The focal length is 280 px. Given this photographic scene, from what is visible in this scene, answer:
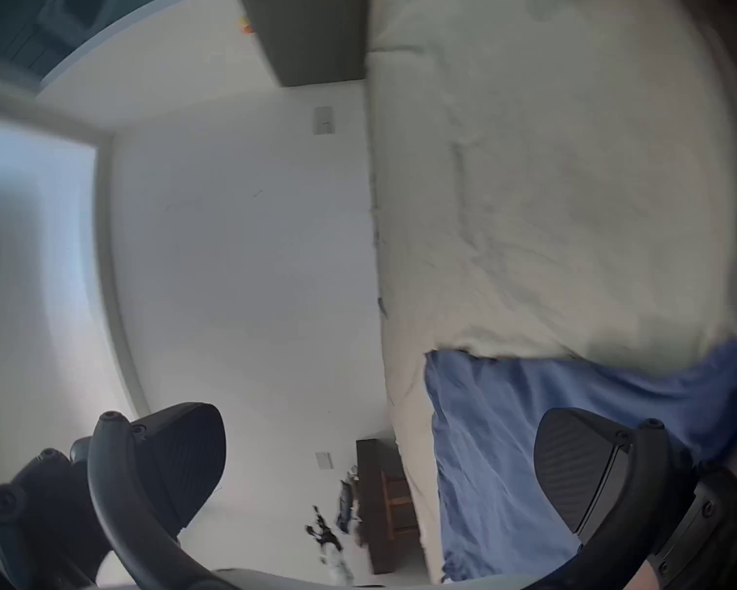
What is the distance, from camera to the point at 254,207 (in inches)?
55.54

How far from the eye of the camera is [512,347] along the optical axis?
0.821 ft

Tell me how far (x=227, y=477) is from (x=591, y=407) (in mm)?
2500

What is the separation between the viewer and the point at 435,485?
0.560 metres

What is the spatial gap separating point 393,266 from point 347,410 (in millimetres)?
1140

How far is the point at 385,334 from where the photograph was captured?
4.516ft

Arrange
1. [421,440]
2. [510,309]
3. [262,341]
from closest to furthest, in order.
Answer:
[510,309], [421,440], [262,341]

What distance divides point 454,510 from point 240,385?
1.558 m

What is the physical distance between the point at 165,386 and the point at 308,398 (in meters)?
1.070

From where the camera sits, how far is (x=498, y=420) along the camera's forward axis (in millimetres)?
273

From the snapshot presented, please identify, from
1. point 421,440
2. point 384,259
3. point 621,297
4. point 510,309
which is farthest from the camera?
point 384,259

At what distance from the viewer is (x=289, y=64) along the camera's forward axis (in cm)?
105.2

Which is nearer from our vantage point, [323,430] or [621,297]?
[621,297]

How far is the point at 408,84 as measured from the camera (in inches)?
18.08

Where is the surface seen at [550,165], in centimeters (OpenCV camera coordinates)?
(13.5, -9.4, 16.0)

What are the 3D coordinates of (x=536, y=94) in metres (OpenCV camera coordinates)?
(0.128, -0.152, 0.148)

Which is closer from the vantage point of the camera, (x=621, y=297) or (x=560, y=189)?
(x=621, y=297)

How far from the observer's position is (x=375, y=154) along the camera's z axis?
1090mm

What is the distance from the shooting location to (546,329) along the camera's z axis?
0.646 ft

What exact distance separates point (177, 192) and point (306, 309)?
42.62 inches

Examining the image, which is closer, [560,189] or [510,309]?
[560,189]

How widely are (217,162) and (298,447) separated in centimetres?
189.5

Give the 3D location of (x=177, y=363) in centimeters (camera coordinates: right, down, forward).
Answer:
(-127.5, 47.8, 155.0)
